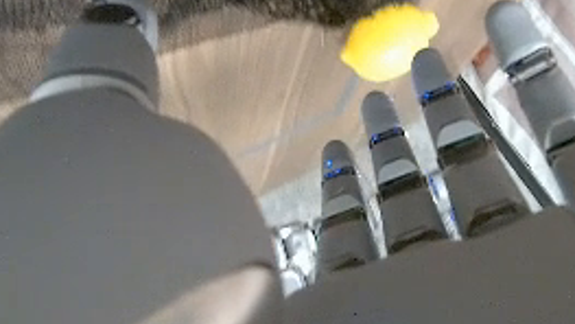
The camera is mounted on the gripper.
1. What's the depth of pixel (486,1) in this frame?
(A) 54.2 centimeters (B) 88.0 centimeters
(A) 54.2 centimeters
2. Judging by depth only, is pixel (296,187) nearer to the viewer than pixel (276,60)?
(A) Yes (B) No
(B) No
3. distance pixel (309,152) and pixel (304,40)
(A) 51.3 centimeters (B) 31.7 centimeters
(B) 31.7 centimeters
4. How far is pixel (309,152) from where the picture was taken?
(A) 131.3 centimeters (B) 72.4 centimeters
(B) 72.4 centimeters
5. Could you figure out which of pixel (189,25) and pixel (304,40) is farther away?
(A) pixel (189,25) (B) pixel (304,40)
(B) pixel (304,40)
6. depth from camera for pixel (276,165)
(A) 29.5 centimeters (B) 45.5 centimeters (C) 70.1 centimeters
(C) 70.1 centimeters
7. What distance separates pixel (296,187) from pixel (276,60)?
(A) 440.0 centimeters (B) 94.7 centimeters (C) 204.1 centimeters (D) 43.9 centimeters
(D) 43.9 centimeters
